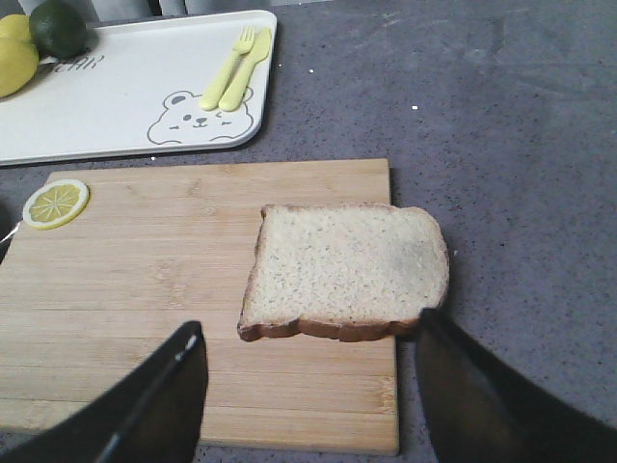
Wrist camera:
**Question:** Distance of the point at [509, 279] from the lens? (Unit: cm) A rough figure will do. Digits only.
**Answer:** 34

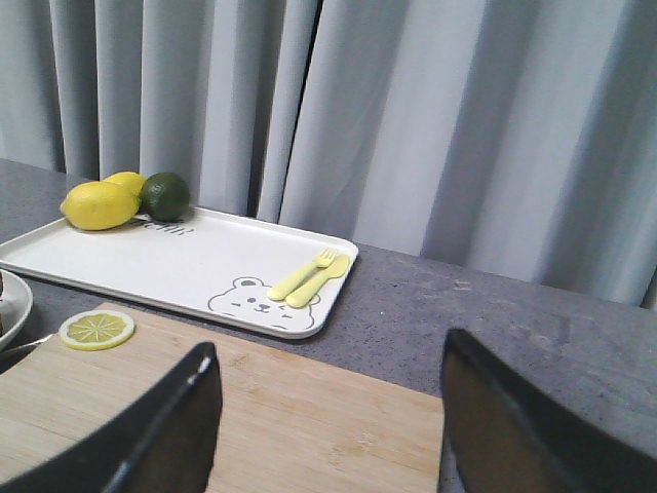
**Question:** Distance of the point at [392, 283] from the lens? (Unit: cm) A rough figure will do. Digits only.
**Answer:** 64

